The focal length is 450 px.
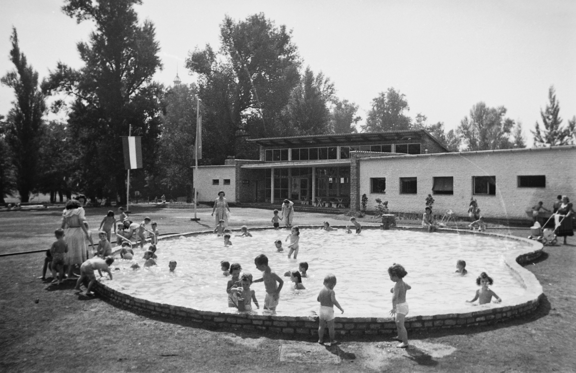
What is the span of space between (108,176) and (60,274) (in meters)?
34.5

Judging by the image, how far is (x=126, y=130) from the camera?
41312 mm

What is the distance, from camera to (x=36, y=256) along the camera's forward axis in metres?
12.8

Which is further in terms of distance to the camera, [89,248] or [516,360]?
[89,248]

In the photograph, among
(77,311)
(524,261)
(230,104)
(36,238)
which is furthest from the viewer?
(230,104)

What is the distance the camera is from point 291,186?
4134 cm

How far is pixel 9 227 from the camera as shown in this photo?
2169cm

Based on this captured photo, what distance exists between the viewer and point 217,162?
55.4 meters

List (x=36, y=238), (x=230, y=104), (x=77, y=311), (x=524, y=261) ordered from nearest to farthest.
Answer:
1. (x=77, y=311)
2. (x=524, y=261)
3. (x=36, y=238)
4. (x=230, y=104)

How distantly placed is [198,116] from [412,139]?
1806 centimetres

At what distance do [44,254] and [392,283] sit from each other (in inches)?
390

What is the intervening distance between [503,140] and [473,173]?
151ft

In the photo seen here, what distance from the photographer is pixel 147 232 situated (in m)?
17.0

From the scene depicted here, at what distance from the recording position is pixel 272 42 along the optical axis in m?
56.9

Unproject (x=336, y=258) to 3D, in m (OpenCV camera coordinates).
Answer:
(1.52, 2.28, 14.23)

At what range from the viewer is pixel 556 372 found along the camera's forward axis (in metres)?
5.08

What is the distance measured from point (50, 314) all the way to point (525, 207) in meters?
22.1

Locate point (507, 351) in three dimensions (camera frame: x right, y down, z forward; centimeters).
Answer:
(277, 209, 571)

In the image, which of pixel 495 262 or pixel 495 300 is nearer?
pixel 495 300

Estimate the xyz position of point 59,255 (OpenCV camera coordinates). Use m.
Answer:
(-4.89, 1.47, 9.65)

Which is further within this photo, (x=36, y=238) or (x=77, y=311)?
(x=36, y=238)

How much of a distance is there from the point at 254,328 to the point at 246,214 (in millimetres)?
24679

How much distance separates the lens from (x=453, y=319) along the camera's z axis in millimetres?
6582
